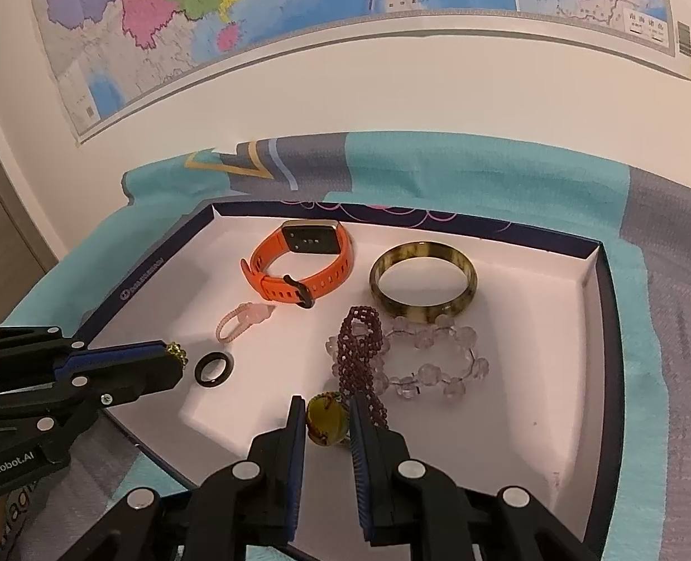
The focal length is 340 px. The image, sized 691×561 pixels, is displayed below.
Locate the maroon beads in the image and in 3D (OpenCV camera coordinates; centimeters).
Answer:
(360, 359), at (0.7, 3.5, 15.0)

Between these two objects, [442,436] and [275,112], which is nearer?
[442,436]

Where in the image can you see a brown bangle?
(424, 284)

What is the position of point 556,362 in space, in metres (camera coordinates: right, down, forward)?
(0.103, 0.036, 0.140)

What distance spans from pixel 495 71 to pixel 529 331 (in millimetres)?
205

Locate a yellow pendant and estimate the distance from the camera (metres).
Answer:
(324, 420), 0.119 metres

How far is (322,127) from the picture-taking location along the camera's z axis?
12.78 inches

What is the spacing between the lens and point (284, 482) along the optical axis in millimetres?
72

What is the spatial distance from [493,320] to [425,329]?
0.123 ft

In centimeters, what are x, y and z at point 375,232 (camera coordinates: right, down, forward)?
(2.0, -3.2, 22.5)

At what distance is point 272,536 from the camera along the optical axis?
0.192 feet

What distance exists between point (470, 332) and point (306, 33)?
0.957 feet

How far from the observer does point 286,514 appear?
63mm

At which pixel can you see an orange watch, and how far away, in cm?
(300,265), 23.0 cm

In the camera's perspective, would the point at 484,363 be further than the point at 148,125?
No

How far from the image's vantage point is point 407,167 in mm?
290

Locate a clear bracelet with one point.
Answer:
(441, 362)

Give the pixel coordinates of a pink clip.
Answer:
(244, 320)

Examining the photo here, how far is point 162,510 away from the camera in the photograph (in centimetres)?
5.8

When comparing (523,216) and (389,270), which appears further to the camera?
(523,216)

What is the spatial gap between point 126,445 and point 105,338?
0.287 ft

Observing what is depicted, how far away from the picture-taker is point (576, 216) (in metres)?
0.233

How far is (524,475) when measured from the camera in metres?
0.105
